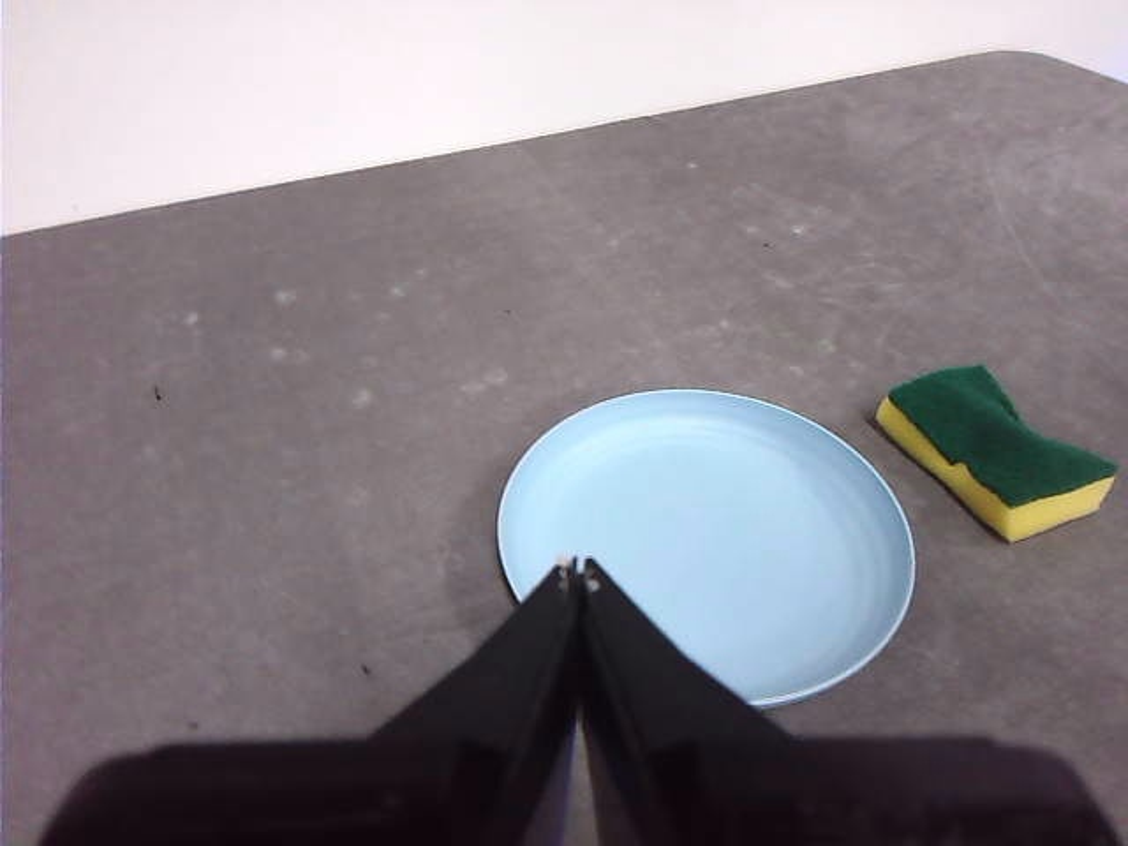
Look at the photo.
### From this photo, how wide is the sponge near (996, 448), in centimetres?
5.9 centimetres

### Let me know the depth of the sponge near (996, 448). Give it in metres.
It's 0.434 metres away.

